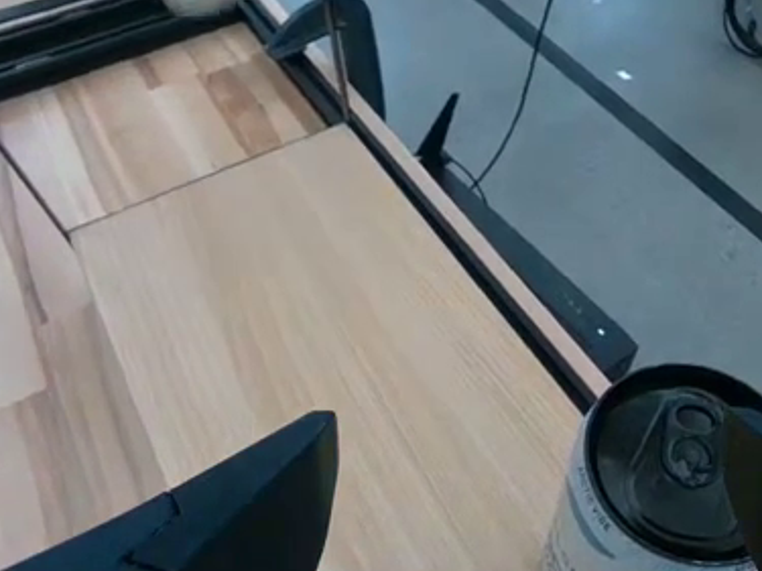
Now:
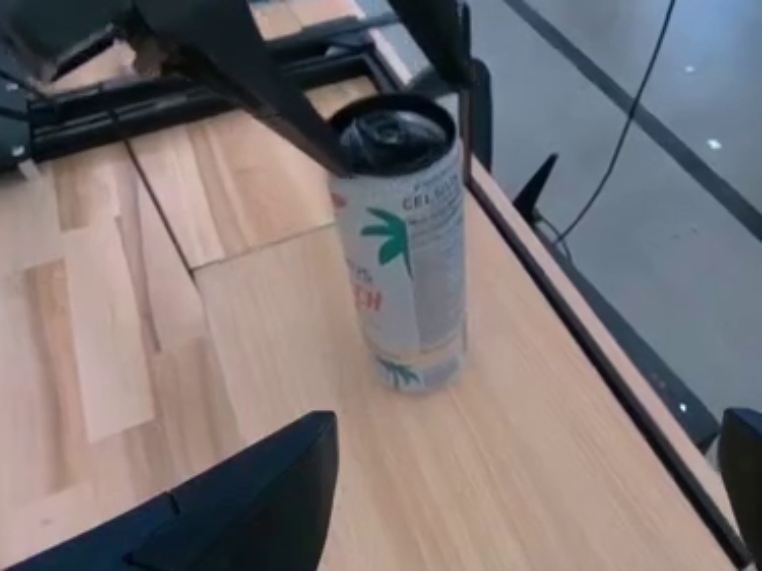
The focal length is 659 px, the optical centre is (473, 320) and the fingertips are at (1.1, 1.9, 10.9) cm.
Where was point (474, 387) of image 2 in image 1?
[364, 320]
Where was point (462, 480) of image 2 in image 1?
[354, 406]
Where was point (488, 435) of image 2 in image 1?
[378, 362]
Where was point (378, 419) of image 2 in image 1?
[269, 356]
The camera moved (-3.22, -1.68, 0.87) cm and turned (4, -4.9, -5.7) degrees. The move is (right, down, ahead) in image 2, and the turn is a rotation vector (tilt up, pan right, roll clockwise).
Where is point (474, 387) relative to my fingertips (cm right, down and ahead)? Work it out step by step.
In image 1: (364, 320)
Lens distortion: small
Corrected for the turn = (364, 320) rotated by (-4, 4.9, 5.7) degrees = (419, 358)
Disparity in x = 419 - 474 = -55 px
Pixels from centre = 419 - 473 = -54 px
Depth = (focal length * move right - pixels from centre * move ahead) / disparity = (659 * (-3.22) - (-54) * 0.87) / (-55) = (-2121.98 - (-46.98)) / (-55) = -2075 / (-55) = 37.7 cm
Right of the camera = (x - centre x) * depth / focal length = (474 - 473) * 37.7 / 659 = 0.1 cm
Down from the camera = (y - centre y) * depth / focal length = (387 - 320) * 37.7 / 659 = 3.8 cm
From the fingertips = (right, down, depth) - fingertips = (0.1, 3.8, 37.7) - (1.1, 1.9, 10.9) = (-1.0, 1.9, 26.8) cm
Would the fingertips close on that exact spot? no
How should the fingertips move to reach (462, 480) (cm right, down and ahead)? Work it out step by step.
In image 1: (354, 406)
Lens distortion: small
Corrected for the turn = (354, 406) rotated by (-4, 4.9, 5.7) degrees = (400, 442)
Disparity in x = 400 - 462 = -62 px
Pixels from centre = 400 - 473 = -73 px
Depth = (focal length * move right - pixels from centre * move ahead) / disparity = (659 * (-3.22) - (-73) * 0.87) / (-62) = (-2121.98 - (-63.51)) / (-62) = -2058.47 / (-62) = 33.2 cm
Right of the camera = (x - centre x) * depth / focal length = (462 - 473) * 33.2 / 659 = -0.6 cm
Down from the camera = (y - centre y) * depth / focal length = (480 - 320) * 33.2 / 659 = 8.1 cm
From the fingertips = (right, down, depth) - fingertips = (-0.6, 8.1, 33.2) - (1.1, 1.9, 10.9) = (-1.7, 6.2, 22.3) cm
Would the fingertips close on that exact spot? no
